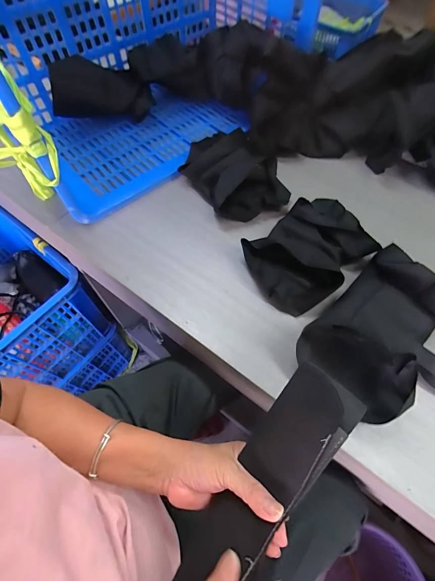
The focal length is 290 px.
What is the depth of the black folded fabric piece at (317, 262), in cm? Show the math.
Edges: (258, 287), (355, 217)
Real span ≈ 20.1 cm
Span in pixels = √((355 − 258)² + (287 − 217)²) = 120 px
Distance = focal length × real span ÷ span in pixels = 290 × 20.1 ÷ 120 = 48.6 cm
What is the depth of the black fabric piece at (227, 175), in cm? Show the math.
Edges: (213, 135), (278, 210)
Real span ≈ 19.8 cm
Span in pixels = √((278 − 213)² + (210 − 135)²) = 99 px
Distance = focal length × real span ÷ span in pixels = 290 × 19.8 ÷ 99 = 58.0 cm
